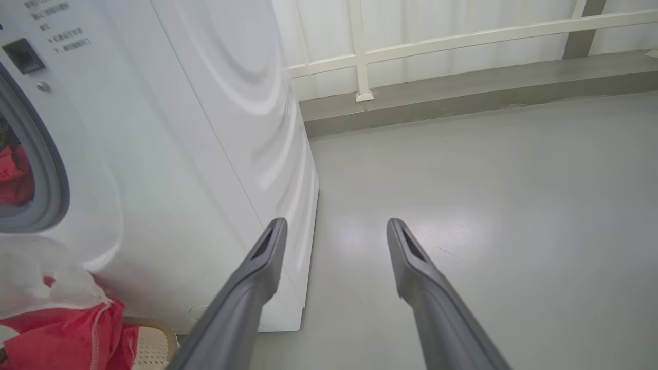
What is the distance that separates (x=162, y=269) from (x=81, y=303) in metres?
0.095

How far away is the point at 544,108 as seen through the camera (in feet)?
2.770

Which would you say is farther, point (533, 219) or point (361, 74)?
point (361, 74)

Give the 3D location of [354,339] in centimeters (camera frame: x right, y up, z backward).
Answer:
(5.0, -22.5, -42.2)

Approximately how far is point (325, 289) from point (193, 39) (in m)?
0.442

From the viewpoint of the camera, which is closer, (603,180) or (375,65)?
(603,180)

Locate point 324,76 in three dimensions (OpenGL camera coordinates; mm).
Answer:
(-5, 559, -1091)

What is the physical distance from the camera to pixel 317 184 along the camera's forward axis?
0.739 m

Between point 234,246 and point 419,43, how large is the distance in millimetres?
1019

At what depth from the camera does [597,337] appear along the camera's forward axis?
34.4cm

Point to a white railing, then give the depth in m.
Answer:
(464, 39), 0.903 m

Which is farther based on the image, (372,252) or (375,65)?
(375,65)

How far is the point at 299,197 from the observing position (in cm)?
52.5

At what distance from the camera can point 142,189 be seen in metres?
0.227

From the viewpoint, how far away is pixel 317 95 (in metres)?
1.146

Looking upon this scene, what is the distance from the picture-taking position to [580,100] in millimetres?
834

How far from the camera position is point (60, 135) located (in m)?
0.217

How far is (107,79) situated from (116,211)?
14.4 centimetres
